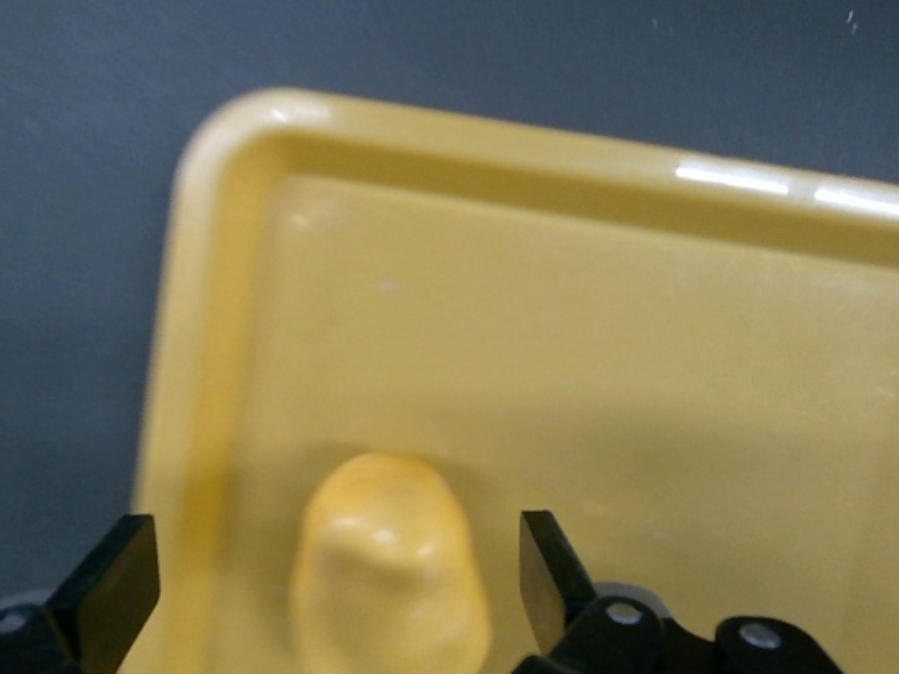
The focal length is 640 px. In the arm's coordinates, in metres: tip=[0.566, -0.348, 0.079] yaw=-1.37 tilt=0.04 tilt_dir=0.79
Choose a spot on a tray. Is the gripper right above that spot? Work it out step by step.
Tray: at (638, 340)
Going straight down, the gripper lands at: (352, 500)
Error right in the picture ≈ 0.105 m
Error up in the picture ≈ 0.047 m
Picture right, in the arm's axes = (cos(yaw), sin(yaw)) = (cos(-1.37), sin(-1.37)) = (0.199, -0.980)
Picture up, in the arm's axes = (-sin(yaw), cos(yaw)) = (0.980, 0.199)
Move = error right · picture right + error up · picture up = 0.105 · (0.199, -0.980) + 0.047 · (0.980, 0.199) = (0.067, -0.094) m
New position = tip + move = (0.566, -0.348) + (0.067, -0.094) = (0.633, -0.442) m
Length of the move = √(0.067² + (-0.094)²) = 0.115 m
Lined up (within 0.02 m)? 0.115 ≥ 0.02, so no
